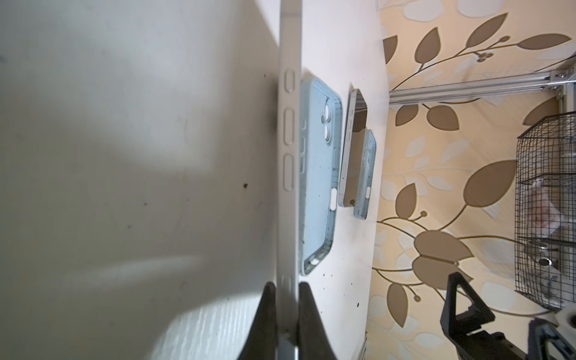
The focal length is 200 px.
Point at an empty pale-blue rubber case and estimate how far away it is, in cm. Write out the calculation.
Pixel: (317, 187)
Endpoints: (319, 263), (321, 80)
Size in pixels = sqrt((321 - 319)**2 + (263 - 80)**2) = 183 px
Physical size ~ 16.0 cm
Distance = focal length * physical size / size in pixels = 200 * 16.0 / 183 = 17.5 cm
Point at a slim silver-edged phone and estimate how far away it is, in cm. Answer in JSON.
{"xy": [290, 125], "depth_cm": 7.0}
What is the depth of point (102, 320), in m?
0.061
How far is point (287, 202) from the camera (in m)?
0.071
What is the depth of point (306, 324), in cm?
6.7
